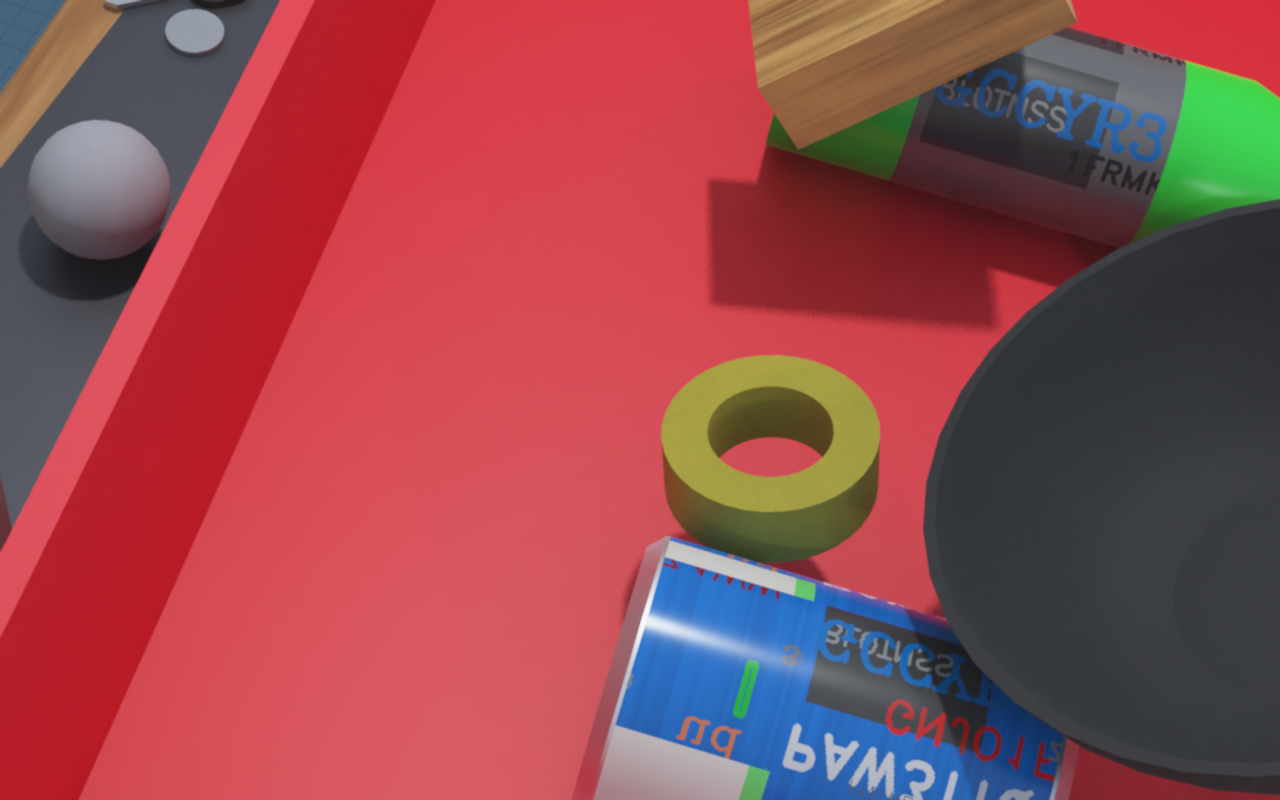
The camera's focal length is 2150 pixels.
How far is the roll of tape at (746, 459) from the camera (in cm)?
54.0
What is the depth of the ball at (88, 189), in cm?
58.6
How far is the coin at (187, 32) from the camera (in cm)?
65.6
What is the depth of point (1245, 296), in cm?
54.4
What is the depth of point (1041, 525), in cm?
53.7
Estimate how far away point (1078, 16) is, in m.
0.733
